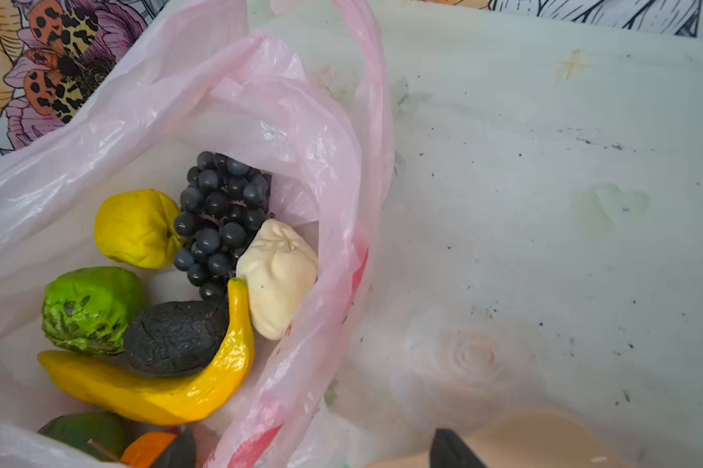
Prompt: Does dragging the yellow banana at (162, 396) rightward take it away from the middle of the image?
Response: no

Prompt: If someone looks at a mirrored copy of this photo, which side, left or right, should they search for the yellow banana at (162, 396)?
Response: right

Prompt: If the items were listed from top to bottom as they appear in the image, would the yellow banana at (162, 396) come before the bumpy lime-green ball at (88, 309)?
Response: no

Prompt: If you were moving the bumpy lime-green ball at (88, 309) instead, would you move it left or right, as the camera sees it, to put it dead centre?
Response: right

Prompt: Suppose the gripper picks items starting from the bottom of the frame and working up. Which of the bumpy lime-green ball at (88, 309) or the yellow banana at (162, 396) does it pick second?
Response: the bumpy lime-green ball

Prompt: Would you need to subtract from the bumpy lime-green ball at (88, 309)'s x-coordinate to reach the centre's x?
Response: no

